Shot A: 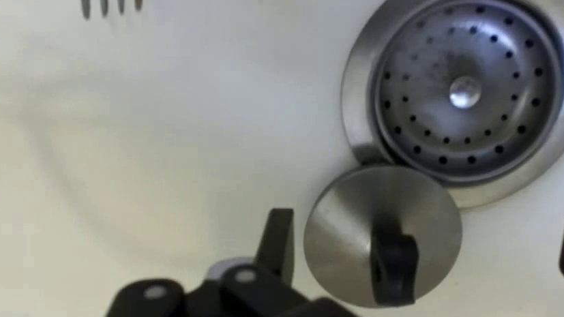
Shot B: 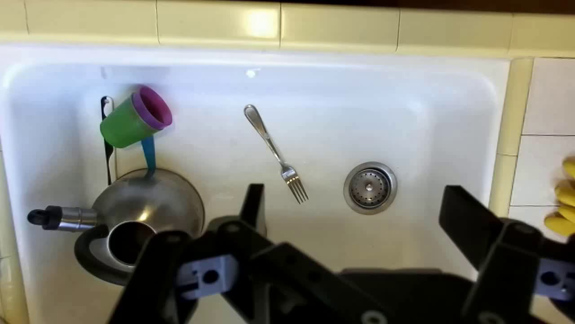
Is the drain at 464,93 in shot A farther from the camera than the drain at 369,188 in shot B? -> no
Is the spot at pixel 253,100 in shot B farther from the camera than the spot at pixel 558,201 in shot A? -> yes
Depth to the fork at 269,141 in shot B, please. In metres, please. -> 0.637 meters
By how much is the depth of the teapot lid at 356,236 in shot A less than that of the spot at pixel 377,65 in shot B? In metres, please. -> 0.247 meters
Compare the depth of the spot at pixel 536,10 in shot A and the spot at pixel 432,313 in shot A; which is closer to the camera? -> the spot at pixel 536,10 in shot A
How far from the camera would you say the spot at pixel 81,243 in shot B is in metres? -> 0.454 meters
